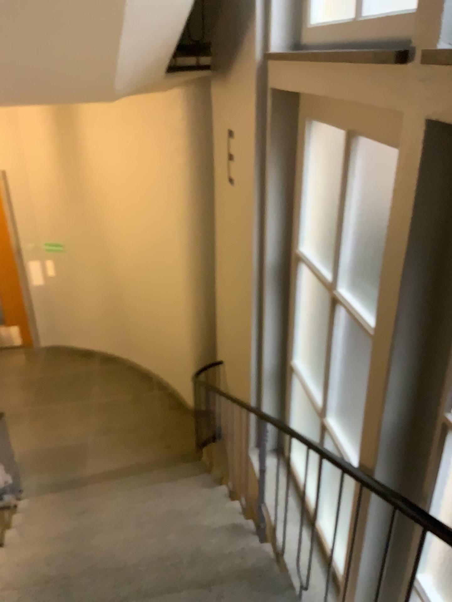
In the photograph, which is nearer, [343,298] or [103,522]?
[343,298]

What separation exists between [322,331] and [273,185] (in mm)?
956

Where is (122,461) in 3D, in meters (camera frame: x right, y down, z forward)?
(-0.98, 1.60, 4.89)

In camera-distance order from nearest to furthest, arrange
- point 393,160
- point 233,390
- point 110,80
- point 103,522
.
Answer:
1. point 393,160
2. point 110,80
3. point 103,522
4. point 233,390

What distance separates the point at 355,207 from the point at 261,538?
205 cm

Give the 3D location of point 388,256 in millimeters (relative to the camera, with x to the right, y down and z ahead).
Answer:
(533, -124, 1661)

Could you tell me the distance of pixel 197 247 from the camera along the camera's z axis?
488 centimetres

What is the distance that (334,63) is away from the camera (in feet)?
6.46

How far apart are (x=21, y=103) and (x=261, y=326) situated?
221 cm

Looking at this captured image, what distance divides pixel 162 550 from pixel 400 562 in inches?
73.4

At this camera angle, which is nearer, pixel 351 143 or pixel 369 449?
pixel 369 449

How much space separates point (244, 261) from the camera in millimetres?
3971

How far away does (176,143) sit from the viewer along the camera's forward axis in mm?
4656

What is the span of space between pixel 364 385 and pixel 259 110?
1722mm

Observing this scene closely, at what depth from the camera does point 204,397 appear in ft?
15.9

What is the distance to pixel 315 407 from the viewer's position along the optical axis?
338 cm

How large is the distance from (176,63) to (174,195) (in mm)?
1282

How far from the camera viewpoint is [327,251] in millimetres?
2803

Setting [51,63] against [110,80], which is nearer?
[51,63]

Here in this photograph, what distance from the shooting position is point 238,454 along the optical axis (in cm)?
353

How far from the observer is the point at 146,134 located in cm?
494

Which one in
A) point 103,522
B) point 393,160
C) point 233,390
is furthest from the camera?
point 233,390

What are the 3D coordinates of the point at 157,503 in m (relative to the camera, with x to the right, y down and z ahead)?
(-0.50, 1.55, 3.78)
